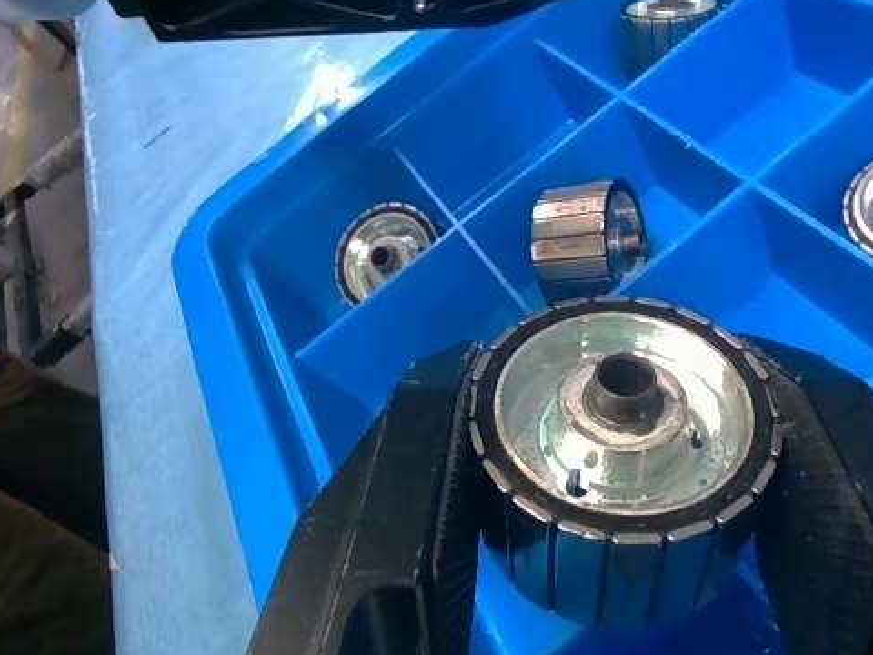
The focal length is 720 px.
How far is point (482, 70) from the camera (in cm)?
21.7
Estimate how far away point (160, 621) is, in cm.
20.5
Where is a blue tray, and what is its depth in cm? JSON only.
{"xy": [830, 64], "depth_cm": 19.8}
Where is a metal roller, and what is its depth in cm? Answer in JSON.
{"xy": [624, 428], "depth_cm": 7.8}
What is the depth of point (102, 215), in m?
0.373
